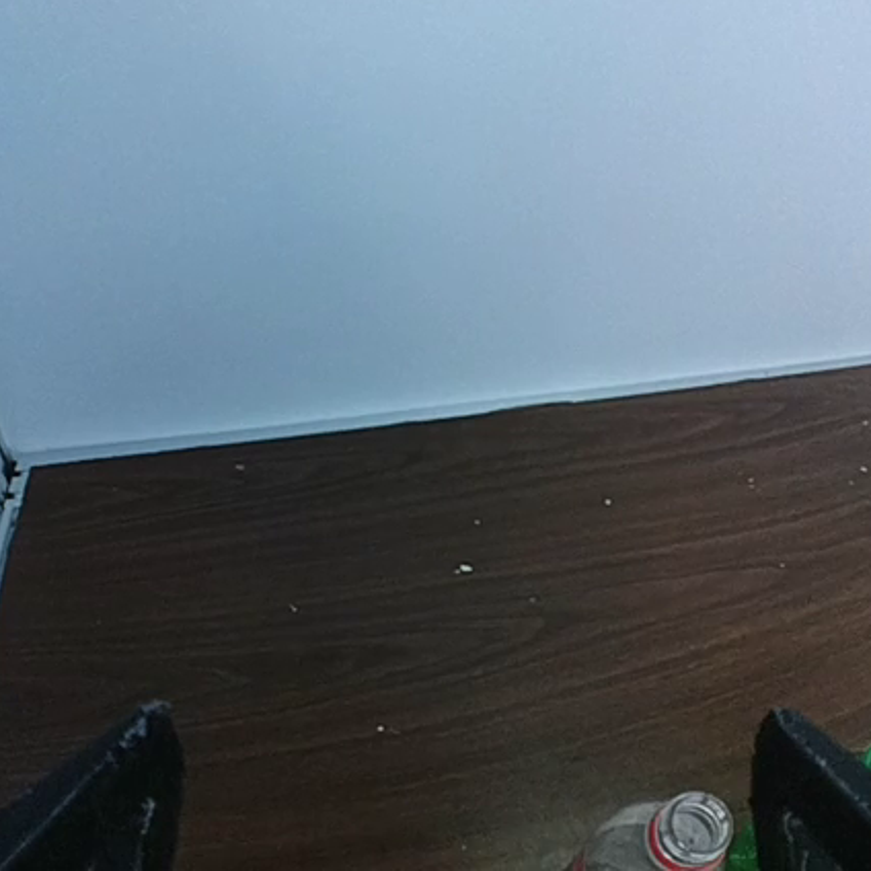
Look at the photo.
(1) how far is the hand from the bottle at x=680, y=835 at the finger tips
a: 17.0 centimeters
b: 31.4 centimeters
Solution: a: 17.0 centimeters
